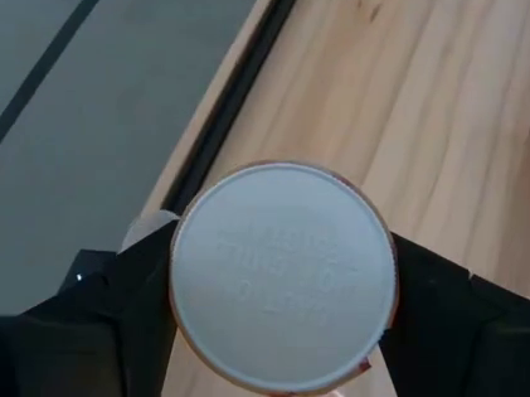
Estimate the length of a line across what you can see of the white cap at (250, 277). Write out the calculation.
Real size: about 4.5 cm
Edges: (170, 277), (395, 277)
Apparent size = 395 - 170 = 225 px
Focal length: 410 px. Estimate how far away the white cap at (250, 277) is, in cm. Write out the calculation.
Distance from the camera = focal length * real size / apparent size = 410 * 4.5 / 225 = 8.2 cm
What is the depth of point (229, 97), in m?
0.384
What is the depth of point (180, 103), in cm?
138.7
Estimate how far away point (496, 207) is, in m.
0.333
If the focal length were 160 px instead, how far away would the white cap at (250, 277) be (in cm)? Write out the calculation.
Distance from the camera = focal length * real size / apparent size = 160 * 4.5 / 225 = 3.2 cm
